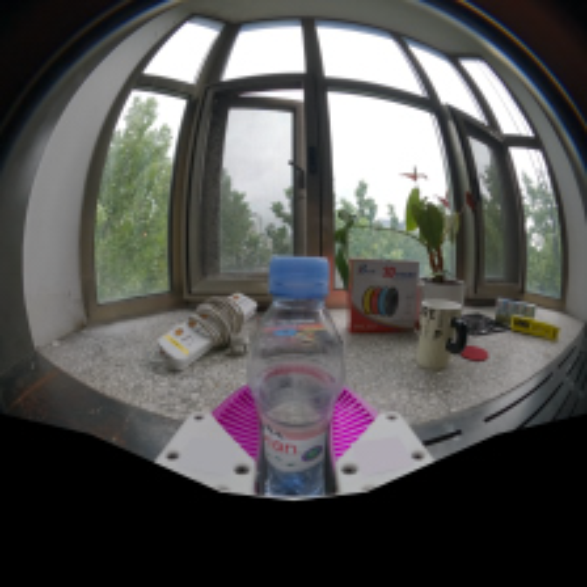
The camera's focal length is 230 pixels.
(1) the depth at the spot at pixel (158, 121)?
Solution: Approximately 0.687 m.
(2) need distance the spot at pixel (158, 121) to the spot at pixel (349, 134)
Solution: Approximately 0.919 m.
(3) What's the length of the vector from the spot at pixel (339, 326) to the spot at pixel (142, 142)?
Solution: Straight line: 1.117 m.
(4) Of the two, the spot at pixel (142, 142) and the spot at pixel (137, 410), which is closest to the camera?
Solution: the spot at pixel (137, 410)
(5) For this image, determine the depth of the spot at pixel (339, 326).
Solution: That's 0.710 m.
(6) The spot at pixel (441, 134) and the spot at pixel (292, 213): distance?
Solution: 0.966 m
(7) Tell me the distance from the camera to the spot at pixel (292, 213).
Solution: About 0.923 m.
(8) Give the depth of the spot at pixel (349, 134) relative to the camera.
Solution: Roughly 0.858 m.
